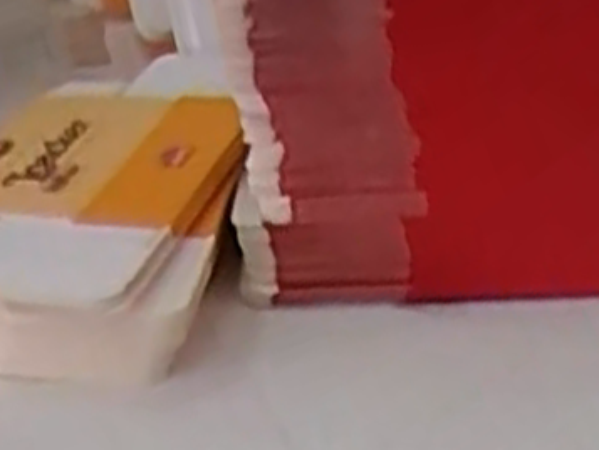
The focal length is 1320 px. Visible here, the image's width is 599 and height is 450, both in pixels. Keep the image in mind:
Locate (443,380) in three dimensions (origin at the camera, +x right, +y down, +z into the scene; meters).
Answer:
(0.051, 0.054, 0.466)

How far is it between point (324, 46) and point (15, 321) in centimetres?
15.0

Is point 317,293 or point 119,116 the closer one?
point 317,293

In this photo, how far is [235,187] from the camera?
538 mm

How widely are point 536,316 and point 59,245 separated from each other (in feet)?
0.598

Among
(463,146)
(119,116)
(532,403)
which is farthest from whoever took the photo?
(119,116)

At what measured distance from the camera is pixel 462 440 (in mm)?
437

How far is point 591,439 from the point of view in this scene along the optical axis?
0.434 metres

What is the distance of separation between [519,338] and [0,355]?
190mm

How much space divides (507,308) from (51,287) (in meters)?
0.174

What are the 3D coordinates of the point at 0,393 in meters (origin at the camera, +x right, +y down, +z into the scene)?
(-0.108, 0.061, 0.480)

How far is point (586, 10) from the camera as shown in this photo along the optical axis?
47.5 cm

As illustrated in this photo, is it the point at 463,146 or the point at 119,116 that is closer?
the point at 463,146

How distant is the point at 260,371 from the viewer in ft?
1.611

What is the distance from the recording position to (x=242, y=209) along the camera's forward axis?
525 mm

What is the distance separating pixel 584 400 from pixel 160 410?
0.148 m

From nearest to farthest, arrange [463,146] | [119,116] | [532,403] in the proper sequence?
1. [532,403]
2. [463,146]
3. [119,116]

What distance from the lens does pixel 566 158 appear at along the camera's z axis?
50.3 centimetres

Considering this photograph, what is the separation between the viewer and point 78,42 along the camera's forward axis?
81.8 centimetres

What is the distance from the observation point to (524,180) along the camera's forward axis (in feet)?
1.660

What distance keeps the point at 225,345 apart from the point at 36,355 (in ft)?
0.246

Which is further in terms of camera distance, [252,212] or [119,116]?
[119,116]

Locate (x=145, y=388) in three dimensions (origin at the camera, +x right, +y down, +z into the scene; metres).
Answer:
(-0.055, 0.059, 0.476)
